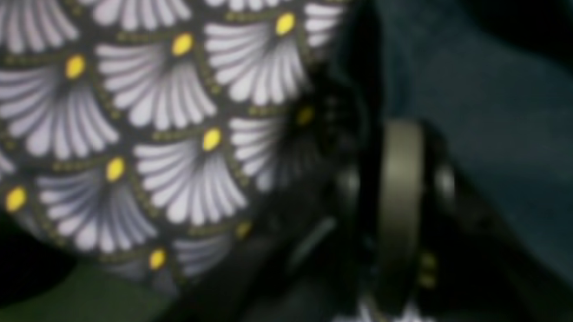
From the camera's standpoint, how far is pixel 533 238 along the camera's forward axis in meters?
0.139

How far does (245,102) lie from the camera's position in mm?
141

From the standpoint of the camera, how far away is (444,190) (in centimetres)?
9.0

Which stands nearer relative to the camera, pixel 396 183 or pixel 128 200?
pixel 396 183

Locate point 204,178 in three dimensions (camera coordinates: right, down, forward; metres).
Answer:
(-0.023, 0.005, 0.144)

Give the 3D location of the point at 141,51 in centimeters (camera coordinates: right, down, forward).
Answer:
(-3.8, -2.9, 13.8)

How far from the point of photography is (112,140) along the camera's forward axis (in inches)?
5.55

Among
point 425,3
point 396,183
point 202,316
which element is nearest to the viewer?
point 202,316

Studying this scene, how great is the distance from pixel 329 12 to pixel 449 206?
0.245ft

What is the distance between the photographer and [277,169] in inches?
5.67

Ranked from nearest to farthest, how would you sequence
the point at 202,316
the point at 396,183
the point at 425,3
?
the point at 202,316 → the point at 396,183 → the point at 425,3

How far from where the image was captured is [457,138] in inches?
5.39

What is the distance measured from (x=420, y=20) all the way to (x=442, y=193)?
66 millimetres

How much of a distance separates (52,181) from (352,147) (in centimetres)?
8.5

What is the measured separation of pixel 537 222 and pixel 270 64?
3.79 inches

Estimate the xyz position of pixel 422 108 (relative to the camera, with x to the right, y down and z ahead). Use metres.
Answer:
(0.040, -0.016, 0.136)

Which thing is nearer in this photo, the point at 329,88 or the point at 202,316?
the point at 202,316

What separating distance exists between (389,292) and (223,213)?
61 mm

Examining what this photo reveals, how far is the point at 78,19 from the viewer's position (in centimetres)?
13.6

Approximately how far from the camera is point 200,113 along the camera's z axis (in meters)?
0.141

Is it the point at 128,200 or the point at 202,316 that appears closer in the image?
the point at 202,316

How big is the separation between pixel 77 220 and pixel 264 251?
8.3 cm

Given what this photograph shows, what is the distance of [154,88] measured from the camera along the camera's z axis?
0.140 meters
